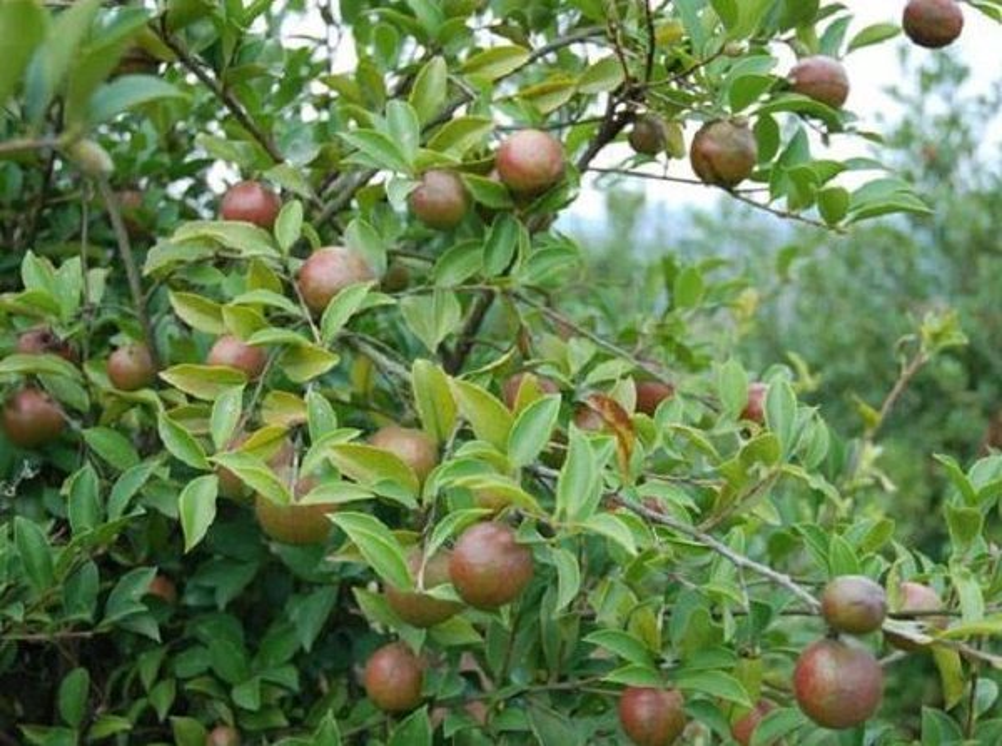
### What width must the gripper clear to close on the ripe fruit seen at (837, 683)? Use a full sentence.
The ripe fruit seen at (837, 683) is approximately 3.8 centimeters in width.

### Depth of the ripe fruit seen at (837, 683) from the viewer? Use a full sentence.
In camera coordinates, the ripe fruit seen at (837, 683) has a depth of 97.3 centimeters.

